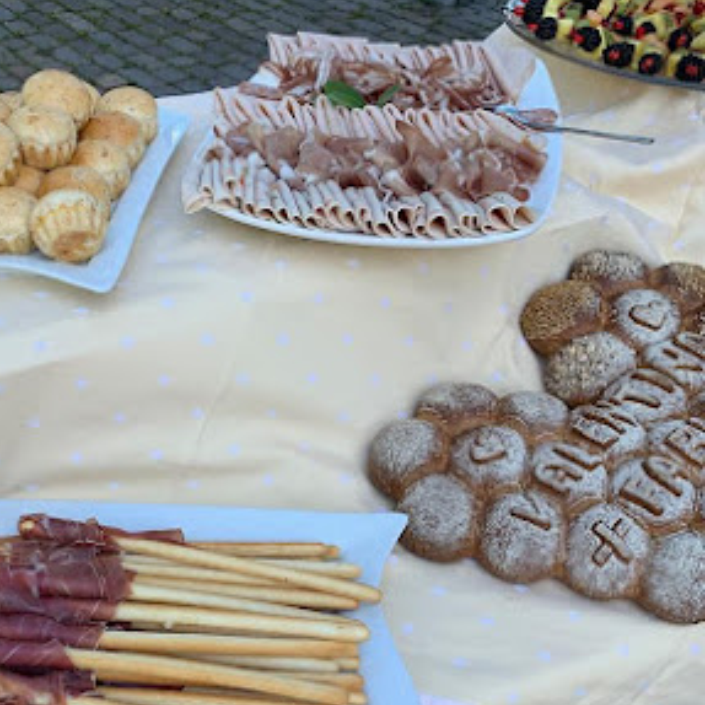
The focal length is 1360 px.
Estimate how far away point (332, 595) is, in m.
0.877
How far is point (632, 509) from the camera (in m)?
0.982
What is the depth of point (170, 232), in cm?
104.9
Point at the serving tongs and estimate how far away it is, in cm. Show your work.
Pixel: (553, 126)
Opposite edges: (485, 106), (652, 141)
Apparent size = √((652 − 485)² + (141 − 106)²) = 171 px
True size ≈ 14.4 cm
Depth = focal length × true size ÷ apparent size = 1360 × 14.4 ÷ 171 = 114.5 cm
